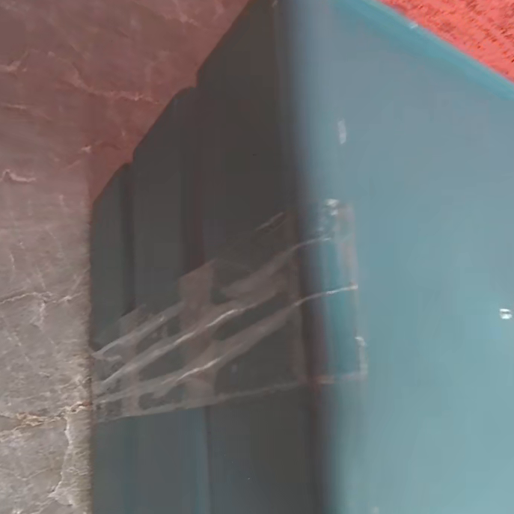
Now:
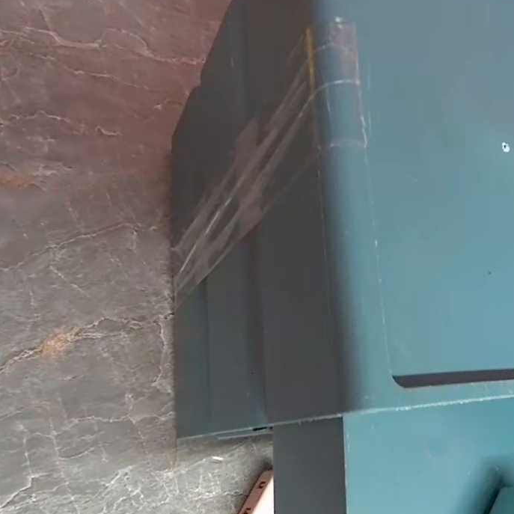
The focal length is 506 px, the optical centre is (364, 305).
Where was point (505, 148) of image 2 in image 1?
[504, 315]
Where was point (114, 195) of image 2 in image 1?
[20, 257]
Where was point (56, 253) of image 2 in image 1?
out of view
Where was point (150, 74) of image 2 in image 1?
[80, 109]
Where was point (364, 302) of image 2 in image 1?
out of view
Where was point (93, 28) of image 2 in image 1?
[11, 47]
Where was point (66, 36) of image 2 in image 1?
out of view
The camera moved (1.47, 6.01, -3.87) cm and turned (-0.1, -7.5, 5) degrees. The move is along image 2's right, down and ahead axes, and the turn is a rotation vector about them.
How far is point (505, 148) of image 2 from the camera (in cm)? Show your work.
Same point in image 1: (504, 315)
Lens distortion: small, but non-square pixels can throw off triangulation
Depth: about 22.4 cm
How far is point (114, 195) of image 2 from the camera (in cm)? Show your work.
Same point in image 1: (20, 257)
Lens distortion: small, but non-square pixels can throw off triangulation
Depth: about 34.5 cm
